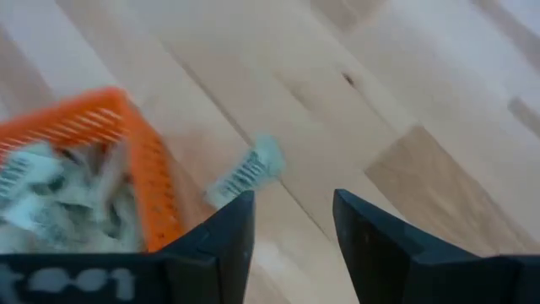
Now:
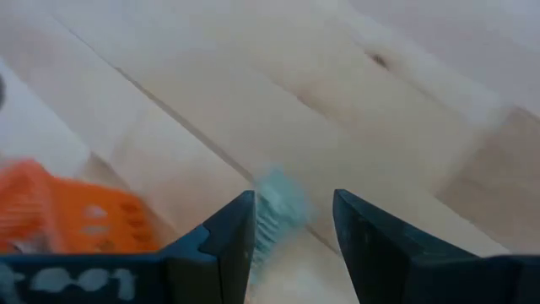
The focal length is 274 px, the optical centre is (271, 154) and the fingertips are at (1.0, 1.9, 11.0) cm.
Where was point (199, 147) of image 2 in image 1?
[214, 111]
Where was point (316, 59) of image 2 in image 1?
[307, 68]
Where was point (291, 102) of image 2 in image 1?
[284, 93]
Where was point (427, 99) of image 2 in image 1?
[371, 110]
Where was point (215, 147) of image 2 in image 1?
[225, 112]
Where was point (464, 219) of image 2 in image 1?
[380, 192]
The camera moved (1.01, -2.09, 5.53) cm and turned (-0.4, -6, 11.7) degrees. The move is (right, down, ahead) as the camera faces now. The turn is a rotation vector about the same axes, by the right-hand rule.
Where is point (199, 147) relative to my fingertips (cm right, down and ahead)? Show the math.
Match in image 1: (214, 111)
Lens distortion: small
Without the rotation = (214, 111) rotated by (0.4, 6, -11.7) degrees = (236, 119)
Parallax in x = 236 − 199 = 37 px
Pixels from centre = 236 − 271 = -35 px
Depth = (focal length × move right − pixels from centre × move ahead) / parallax = (274 × 1.01 − (-35) × 5.53) / 37 = (276.74 − (-193.55)) / 37 = 470.29 / 37 = 12.7 cm
Right of the camera = (x − centre x) × depth / focal length = (199 − 271) × 12.7 / 274 = -3.3 cm
Down from the camera = (y − centre y) × depth / focal length = (147 − 154) × 12.7 / 274 = -0.3 cm
From the fingertips = (right, down, depth) − fingertips = (-3.3, -0.3, 12.7) − (1.0, 1.9, 11.0) = (-4.3, -2.2, 1.7) cm
Between the fingers? no
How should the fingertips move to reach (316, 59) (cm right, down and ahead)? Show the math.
Match in image 1: (307, 68)
Lens distortion: small
Without the rotation = (307, 68) rotated by (0.4, 6, -11.7) degrees = (318, 56)
Parallax in y = 56 − 59 = -3 px, too small to triangulate
Estimated depth ≈ 12.3 cm
Right of the camera = (x − centre x) × depth / focal length = (316 − 271) × 12.3 / 274 = 2.0 cm
Down from the camera = (y − centre y) × depth / focal length = (59 − 154) × 12.3 / 274 = -4.3 cm
From the fingertips = (right, down, depth) − fingertips = (2.0, -4.3, 12.3) − (1.0, 1.9, 11.0) = (1.0, -6.2, 1.3) cm
Between the fingers? no
